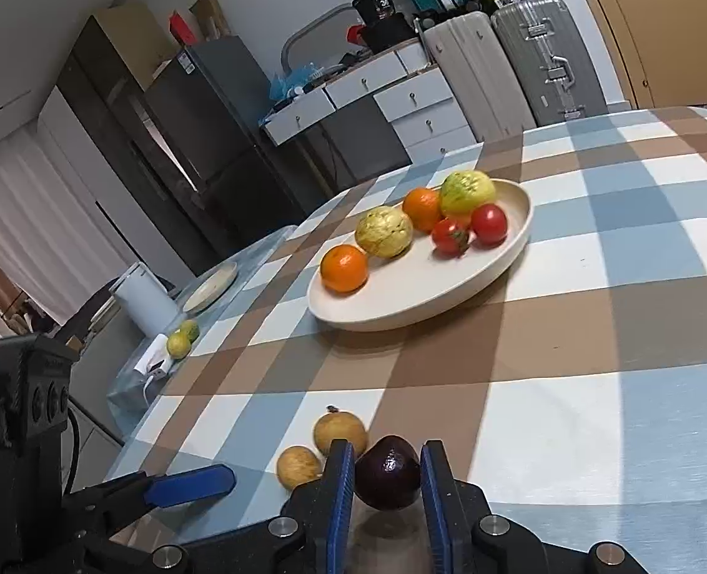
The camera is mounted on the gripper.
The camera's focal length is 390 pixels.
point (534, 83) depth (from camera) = 54 inches.
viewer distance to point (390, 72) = 64 inches.
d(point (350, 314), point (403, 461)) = 8 inches.
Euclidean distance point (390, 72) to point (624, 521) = 74 inches.
